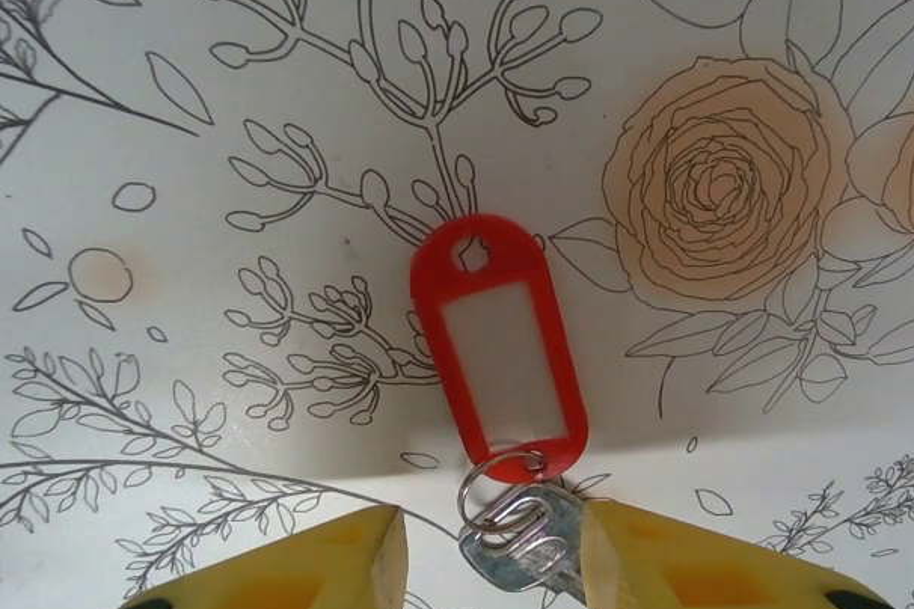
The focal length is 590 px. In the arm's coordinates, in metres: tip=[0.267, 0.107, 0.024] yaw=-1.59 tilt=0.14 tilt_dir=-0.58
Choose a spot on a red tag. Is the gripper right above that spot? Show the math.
Red tag: pixel (498, 344)
Going straight down, the gripper lands at: (487, 479)
Gap right in the image: about 0.003 m
Gap up in the image: about 0.026 m
Image right, in the arm's axes = (cos(yaw), sin(yaw)) = (cos(-1.59), sin(-1.59)) = (-0.019, -1.000)
Image up, in the arm's axes = (-sin(yaw), cos(yaw)) = (1.000, -0.019)
Move = gap right * image right + gap up * image up = 0.003 * (-0.019, -1.000) + 0.026 * (1.000, -0.019) = (0.026, -0.003) m
Target = tip + move = (0.267, 0.107) + (0.026, -0.003) = (0.293, 0.104) m
Length of the move = sqrt(0.026^2 + (-0.003)^2) = 0.026 m
Lined up (within 0.02 m)? 0.026 >= 0.02, so no
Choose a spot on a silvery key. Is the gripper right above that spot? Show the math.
Silvery key: pixel (521, 544)
Going straight down, the gripper lands at: (487, 479)
Gap right in the image: about 0.006 m
Gap up in the image: about -0.016 m
Image right, in the arm's axes = (cos(yaw), sin(yaw)) = (cos(-1.59), sin(-1.59)) = (-0.019, -1.000)
Image up, in the arm's axes = (-sin(yaw), cos(yaw)) = (1.000, -0.019)
Move = gap right * image right + gap up * image up = 0.006 * (-0.019, -1.000) + (-0.016) * (1.000, -0.019) = (-0.016, -0.006) m
Target = tip + move = (0.267, 0.107) + (-0.016, -0.006) = (0.251, 0.101) m
Length of the move = sqrt((-0.016)^2 + (-0.006)^2) = 0.017 m
Lined up (within 0.02 m)? 0.017 < 0.02, so yes
